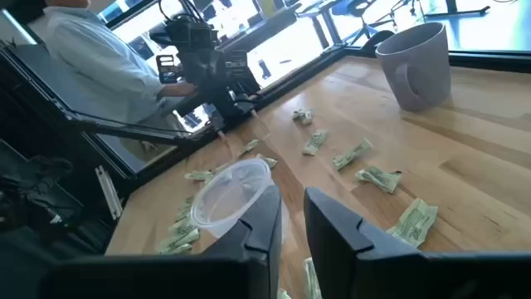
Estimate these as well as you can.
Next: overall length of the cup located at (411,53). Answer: 120 mm or so.
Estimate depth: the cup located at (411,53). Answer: Around 337 mm.
